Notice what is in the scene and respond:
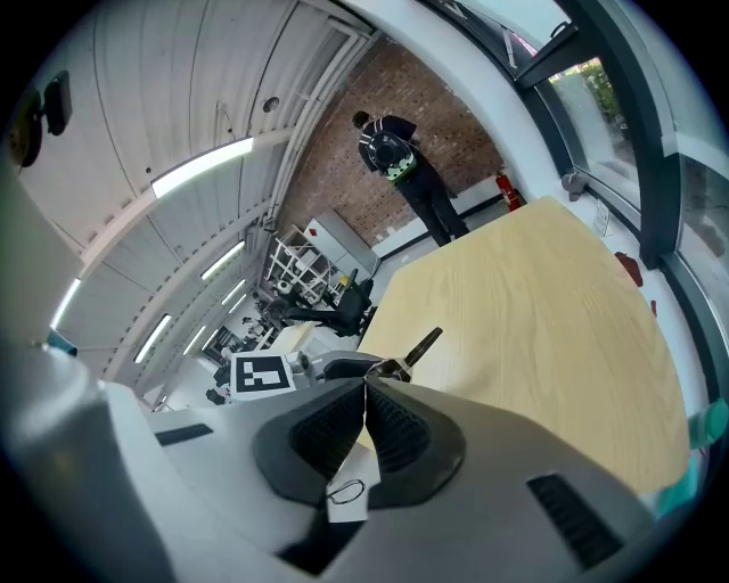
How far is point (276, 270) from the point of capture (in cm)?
498.3

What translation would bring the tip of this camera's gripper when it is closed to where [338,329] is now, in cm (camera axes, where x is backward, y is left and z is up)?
(-145.0, 23.8, -30.1)

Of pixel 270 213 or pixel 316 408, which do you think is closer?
pixel 316 408

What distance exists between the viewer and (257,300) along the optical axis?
187.76 inches

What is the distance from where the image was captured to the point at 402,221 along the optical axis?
280.1 cm

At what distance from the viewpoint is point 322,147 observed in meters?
2.308

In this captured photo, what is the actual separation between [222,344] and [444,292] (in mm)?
6333

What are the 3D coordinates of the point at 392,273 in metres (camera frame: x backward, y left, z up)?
(-2.819, -0.446, 0.290)

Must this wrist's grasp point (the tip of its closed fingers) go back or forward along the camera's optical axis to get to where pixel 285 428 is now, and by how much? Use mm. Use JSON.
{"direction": "back", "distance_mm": 48}

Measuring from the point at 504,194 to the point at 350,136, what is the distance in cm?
221.6

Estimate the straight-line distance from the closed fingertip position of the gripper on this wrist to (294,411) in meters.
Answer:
0.047

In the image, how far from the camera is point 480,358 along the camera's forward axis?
9.06 inches

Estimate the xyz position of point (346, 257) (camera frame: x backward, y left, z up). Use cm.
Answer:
(-325.3, 35.6, 64.2)

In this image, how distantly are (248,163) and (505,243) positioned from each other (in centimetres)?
344.7

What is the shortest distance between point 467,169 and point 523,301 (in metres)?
2.504

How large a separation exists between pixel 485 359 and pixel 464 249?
0.349m

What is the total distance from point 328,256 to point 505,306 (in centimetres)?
340.8

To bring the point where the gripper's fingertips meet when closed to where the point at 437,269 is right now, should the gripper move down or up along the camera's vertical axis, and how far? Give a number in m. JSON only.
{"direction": "up", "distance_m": 0.121}

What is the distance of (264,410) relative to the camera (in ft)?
0.215

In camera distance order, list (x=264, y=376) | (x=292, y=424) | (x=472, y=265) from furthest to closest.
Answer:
(x=472, y=265)
(x=264, y=376)
(x=292, y=424)

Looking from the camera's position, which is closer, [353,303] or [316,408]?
[316,408]

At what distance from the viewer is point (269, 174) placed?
2.813 m

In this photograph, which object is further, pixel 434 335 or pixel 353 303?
pixel 353 303

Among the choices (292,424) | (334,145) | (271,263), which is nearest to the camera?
(292,424)

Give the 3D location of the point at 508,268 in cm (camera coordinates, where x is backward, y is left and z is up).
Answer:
(-29.5, -29.6, 4.8)

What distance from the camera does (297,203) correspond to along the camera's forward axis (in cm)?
341.2

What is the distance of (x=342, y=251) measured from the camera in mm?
3168
